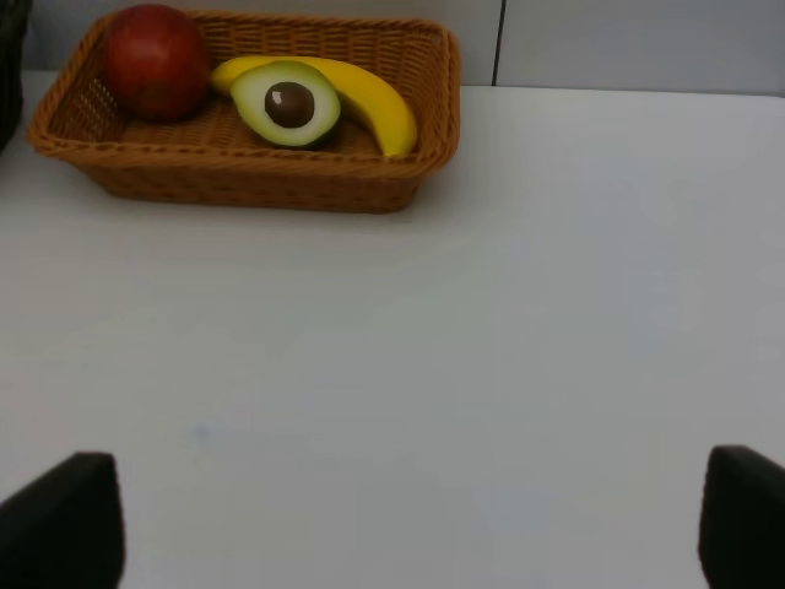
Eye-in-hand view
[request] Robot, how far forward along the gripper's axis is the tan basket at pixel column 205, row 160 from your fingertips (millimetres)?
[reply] 386 mm
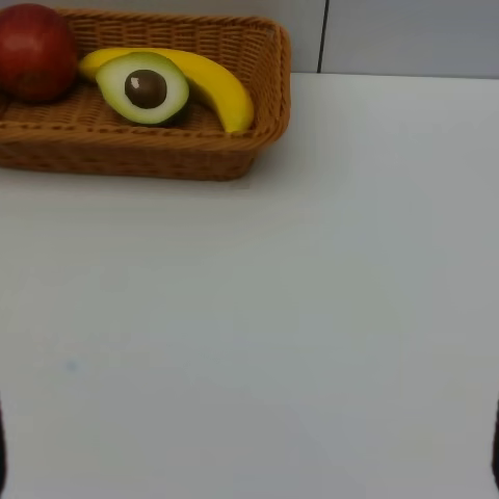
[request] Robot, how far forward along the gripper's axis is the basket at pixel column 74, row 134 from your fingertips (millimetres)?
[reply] 387 mm
